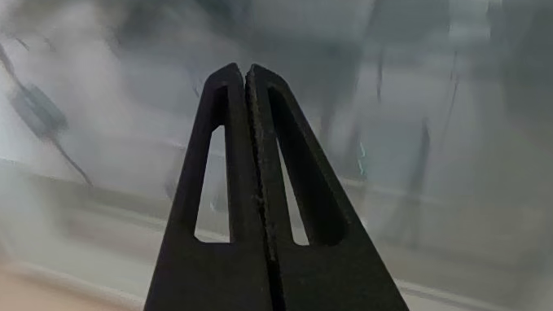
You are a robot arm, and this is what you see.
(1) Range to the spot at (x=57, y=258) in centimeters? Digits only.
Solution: 38.8
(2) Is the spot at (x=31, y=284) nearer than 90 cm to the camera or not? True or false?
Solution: True
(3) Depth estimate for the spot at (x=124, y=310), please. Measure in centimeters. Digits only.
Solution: 37.3
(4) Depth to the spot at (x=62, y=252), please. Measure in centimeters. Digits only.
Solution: 38.6
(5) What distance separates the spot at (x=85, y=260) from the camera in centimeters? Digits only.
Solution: 38.2
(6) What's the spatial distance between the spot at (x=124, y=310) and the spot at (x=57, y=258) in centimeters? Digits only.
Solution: 6.6
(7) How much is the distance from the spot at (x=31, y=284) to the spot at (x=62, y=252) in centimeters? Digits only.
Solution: 3.2
